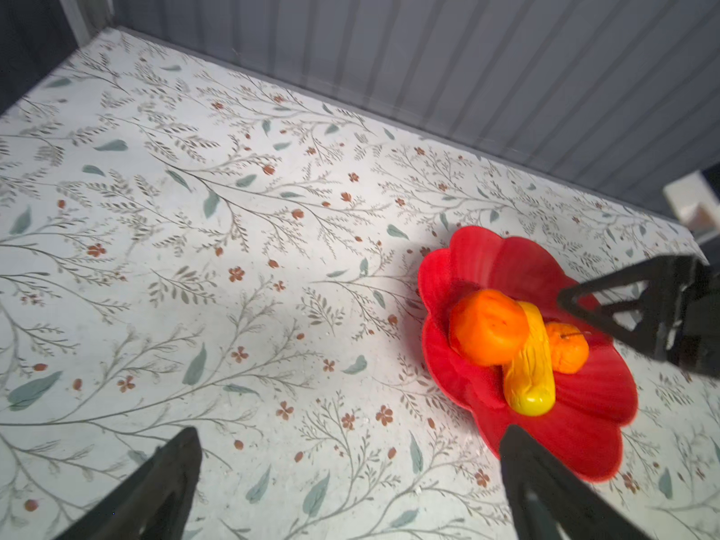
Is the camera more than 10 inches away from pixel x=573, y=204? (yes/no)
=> Yes.
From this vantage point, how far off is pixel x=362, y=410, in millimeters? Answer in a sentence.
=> From the viewpoint of this photo, pixel x=362, y=410 is 283 millimeters away.
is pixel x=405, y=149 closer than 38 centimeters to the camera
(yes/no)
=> No.
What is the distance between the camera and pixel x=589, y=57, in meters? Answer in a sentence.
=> In this image, the depth of pixel x=589, y=57 is roughly 0.465 meters.
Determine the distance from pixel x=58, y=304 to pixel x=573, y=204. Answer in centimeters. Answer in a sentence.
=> The 3D distance between pixel x=58, y=304 and pixel x=573, y=204 comes to 73.1 centimeters.
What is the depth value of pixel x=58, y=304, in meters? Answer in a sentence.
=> Seen from the camera, pixel x=58, y=304 lies at a depth of 0.250 meters.
